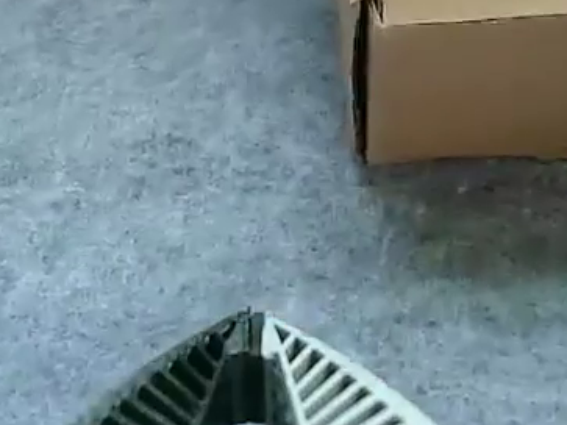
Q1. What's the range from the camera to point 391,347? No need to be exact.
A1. Roughly 18 cm.

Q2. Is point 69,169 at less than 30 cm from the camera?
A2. Yes.

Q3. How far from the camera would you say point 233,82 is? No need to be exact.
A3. Its depth is about 22 cm.

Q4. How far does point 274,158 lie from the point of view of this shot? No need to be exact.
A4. The depth is 21 cm.

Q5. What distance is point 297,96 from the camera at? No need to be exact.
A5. It's about 22 cm away.

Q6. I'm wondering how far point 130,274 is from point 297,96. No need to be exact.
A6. I'd say 7 cm.

